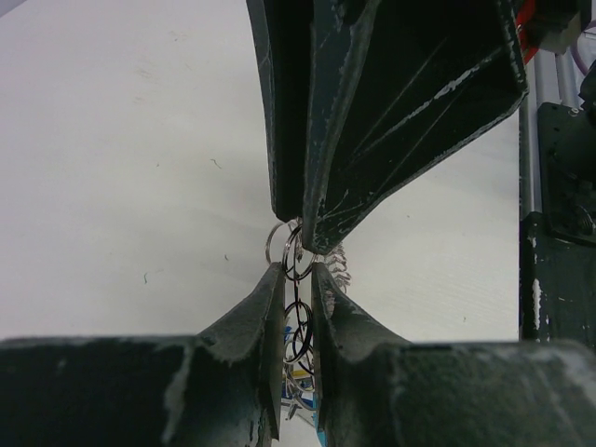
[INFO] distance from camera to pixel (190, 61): 0.466 m
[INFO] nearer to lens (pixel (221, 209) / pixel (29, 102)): Pixel (221, 209)
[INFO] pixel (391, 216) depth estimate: 0.348 m
